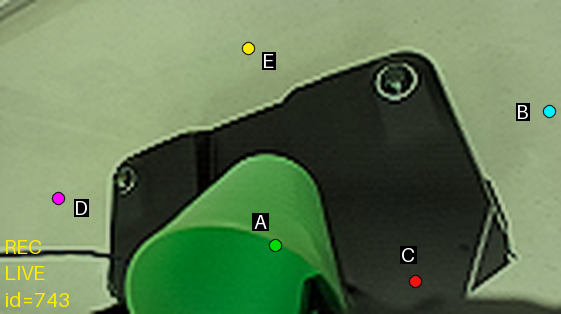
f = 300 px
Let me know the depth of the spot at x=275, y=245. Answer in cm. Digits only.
18.0
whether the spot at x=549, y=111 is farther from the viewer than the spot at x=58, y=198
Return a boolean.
False
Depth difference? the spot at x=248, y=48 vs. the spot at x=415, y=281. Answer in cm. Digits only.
46.4
